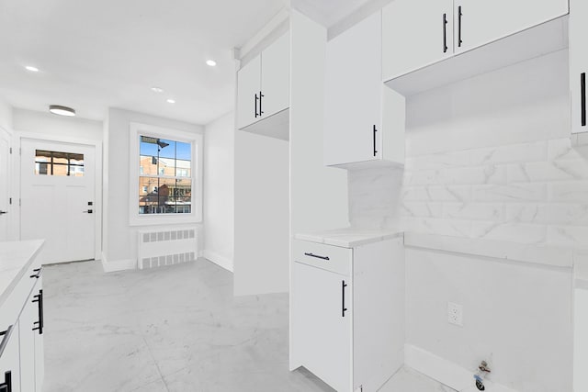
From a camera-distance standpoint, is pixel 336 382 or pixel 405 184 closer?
pixel 336 382

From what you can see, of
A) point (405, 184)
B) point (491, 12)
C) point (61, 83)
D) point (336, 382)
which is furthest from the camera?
point (61, 83)

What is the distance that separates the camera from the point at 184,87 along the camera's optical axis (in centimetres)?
346

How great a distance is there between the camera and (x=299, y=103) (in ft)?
5.99

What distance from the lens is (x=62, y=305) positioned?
270cm

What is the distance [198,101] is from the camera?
12.8 feet

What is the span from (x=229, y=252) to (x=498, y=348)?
3487mm

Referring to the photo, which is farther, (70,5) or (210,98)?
(210,98)

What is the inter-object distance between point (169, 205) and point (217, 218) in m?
1.01

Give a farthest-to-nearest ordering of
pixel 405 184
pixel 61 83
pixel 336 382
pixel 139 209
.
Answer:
pixel 139 209 → pixel 61 83 → pixel 405 184 → pixel 336 382

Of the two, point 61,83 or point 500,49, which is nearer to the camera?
point 500,49

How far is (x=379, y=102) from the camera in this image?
1.60m

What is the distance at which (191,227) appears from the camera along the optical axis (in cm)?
486

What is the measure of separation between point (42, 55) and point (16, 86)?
1.14 meters

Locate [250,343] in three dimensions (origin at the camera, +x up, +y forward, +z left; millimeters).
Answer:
(-1124, 2004, 332)

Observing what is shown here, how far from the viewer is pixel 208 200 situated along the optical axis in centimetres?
487

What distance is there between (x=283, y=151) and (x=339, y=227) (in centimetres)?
123

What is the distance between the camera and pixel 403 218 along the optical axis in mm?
1819

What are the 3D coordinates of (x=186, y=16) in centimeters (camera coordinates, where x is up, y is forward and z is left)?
(148, 217, 89)

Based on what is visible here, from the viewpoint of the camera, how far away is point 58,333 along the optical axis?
6.95ft

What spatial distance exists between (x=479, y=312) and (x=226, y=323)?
6.23ft

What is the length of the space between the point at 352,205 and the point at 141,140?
4032 millimetres

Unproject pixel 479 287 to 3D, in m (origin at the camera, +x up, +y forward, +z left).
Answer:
(-0.52, 1.49, -1.04)
